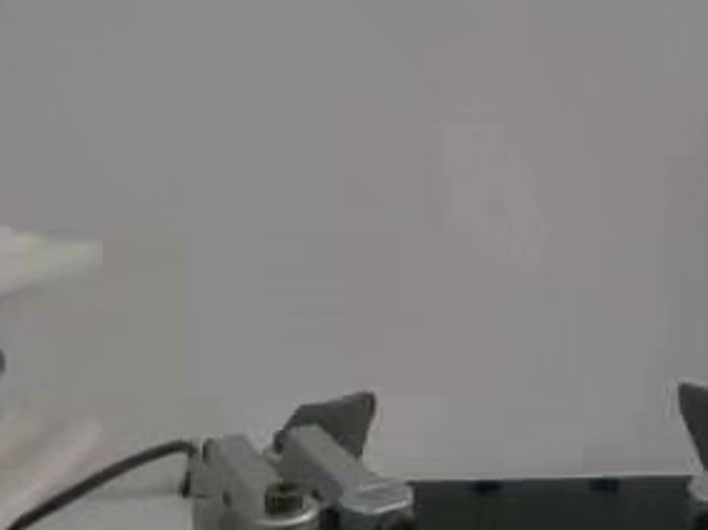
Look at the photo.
Between the spot at pixel (x=98, y=503) and the spot at pixel (x=639, y=256), what's the distance in centimeters?
=> Roughly 37.9 cm.
Say the depth of the spot at pixel (x=586, y=248). In centimeters, please.
=> 53.7 cm.
Tell me how far into the scene the spot at pixel (x=98, y=503) sits, measured from the camera. In centimeters, please.
=> Looks like 55.5 cm.
Depth reading at the spot at pixel (x=639, y=256) in centimeters?
=> Depth: 53.4 cm.
Need depth of the spot at pixel (x=701, y=266) from the camera. In centimeters, please.
=> Depth: 53.0 cm.
From the camera, how far is the spot at pixel (x=429, y=101) in centimeters?
=> It's about 54.0 cm away.
